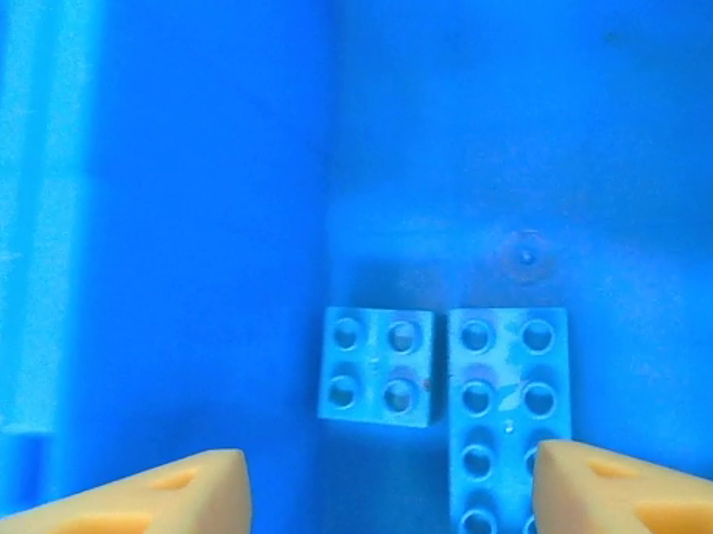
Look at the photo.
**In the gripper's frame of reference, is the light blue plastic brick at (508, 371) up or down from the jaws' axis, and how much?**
1.1 in down

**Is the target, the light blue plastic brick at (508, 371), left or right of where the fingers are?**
right

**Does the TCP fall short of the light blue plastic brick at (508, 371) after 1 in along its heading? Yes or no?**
yes

